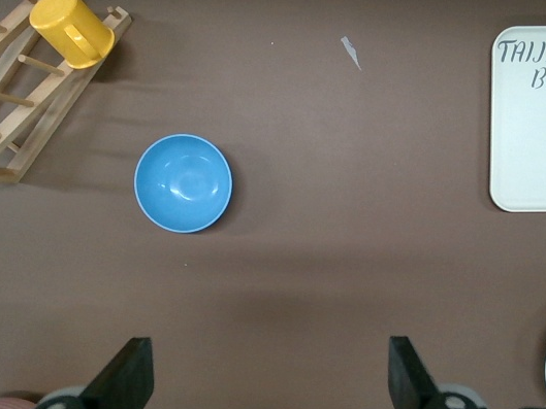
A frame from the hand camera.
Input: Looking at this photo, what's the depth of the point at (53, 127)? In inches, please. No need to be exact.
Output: 24 inches.
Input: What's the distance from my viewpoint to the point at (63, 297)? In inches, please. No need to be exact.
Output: 25 inches.
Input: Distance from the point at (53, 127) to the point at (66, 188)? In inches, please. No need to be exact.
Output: 4 inches.
